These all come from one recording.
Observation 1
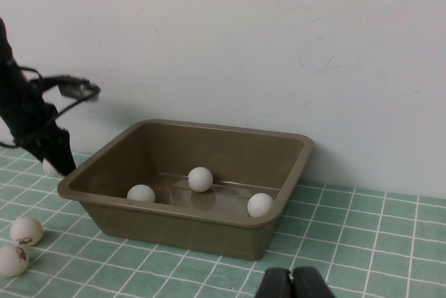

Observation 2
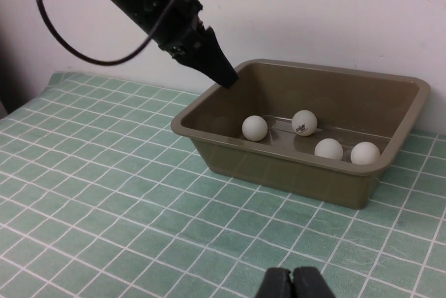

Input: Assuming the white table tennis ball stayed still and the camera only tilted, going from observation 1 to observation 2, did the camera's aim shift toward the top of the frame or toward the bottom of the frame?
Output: toward the bottom of the frame
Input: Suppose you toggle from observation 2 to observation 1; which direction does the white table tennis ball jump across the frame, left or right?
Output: left
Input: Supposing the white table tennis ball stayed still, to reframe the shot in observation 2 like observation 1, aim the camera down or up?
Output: up
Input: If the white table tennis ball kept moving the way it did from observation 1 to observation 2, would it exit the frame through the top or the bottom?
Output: the top
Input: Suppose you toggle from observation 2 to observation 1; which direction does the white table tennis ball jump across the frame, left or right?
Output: left
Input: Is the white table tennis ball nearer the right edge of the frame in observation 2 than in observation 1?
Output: yes
